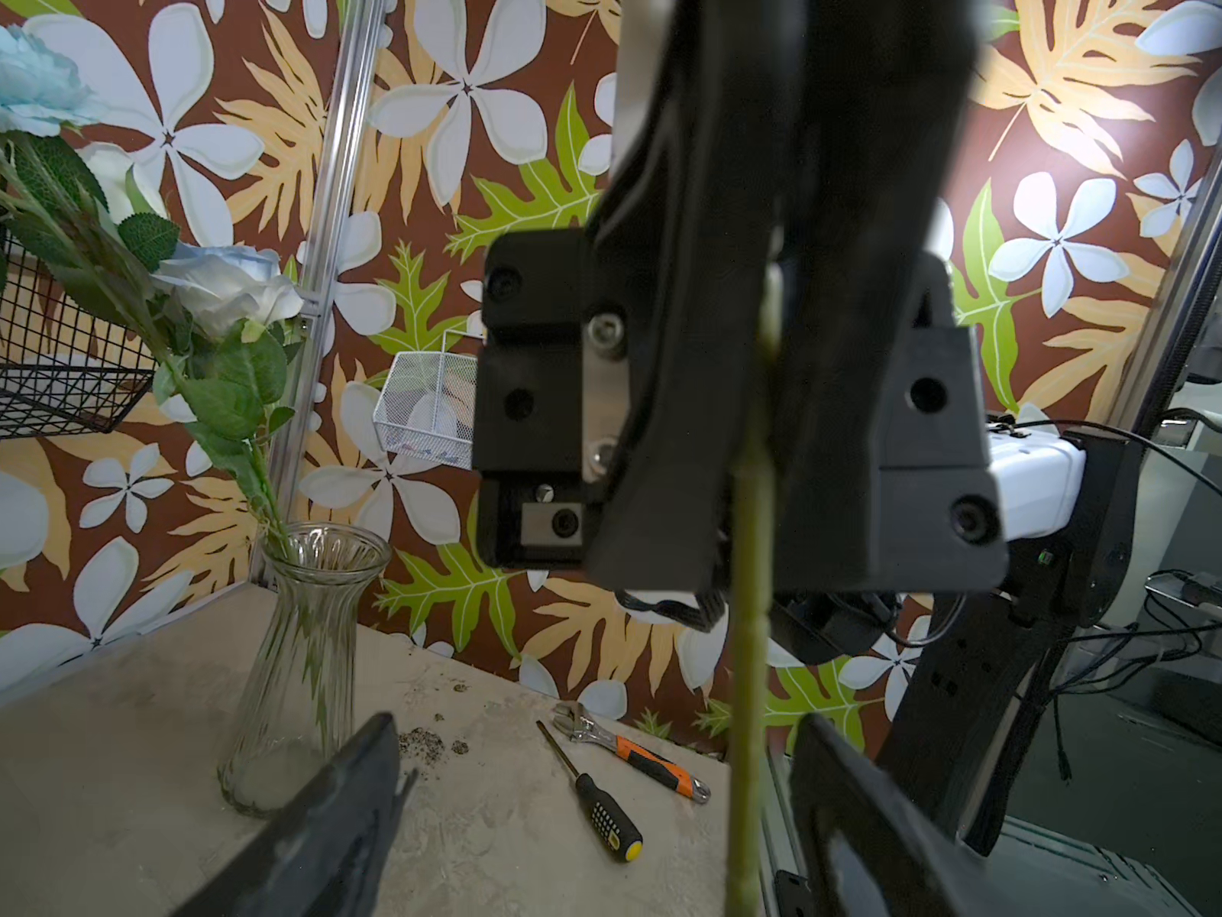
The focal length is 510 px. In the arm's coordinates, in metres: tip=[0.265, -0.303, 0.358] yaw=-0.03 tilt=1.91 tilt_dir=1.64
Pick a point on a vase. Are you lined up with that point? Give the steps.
Vase: pixel (297, 724)
Where the gripper would land if it went straight down: below the picture
Error right in the picture ≈ -0.191 m
Error up in the picture ≈ 0.304 m
Picture right, in the arm's axes = (cos(yaw), sin(yaw)) = (cos(-0.03), sin(-0.03)) = (1.000, -0.030)
Picture up, in the arm's axes = (-sin(yaw), cos(yaw)) = (0.030, 1.000)
Move = error right · picture right + error up · picture up = -0.191 · (1.000, -0.030) + 0.304 · (0.030, 1.000) = (-0.182, 0.310) m
New position = tip + move = (0.265, -0.303) + (-0.182, 0.310) = (0.083, 0.007) m
Length of the move = √((-0.182)² + 0.310²) = 0.359 m
Lined up (within 0.02 m)? 0.359 ≥ 0.02, so no
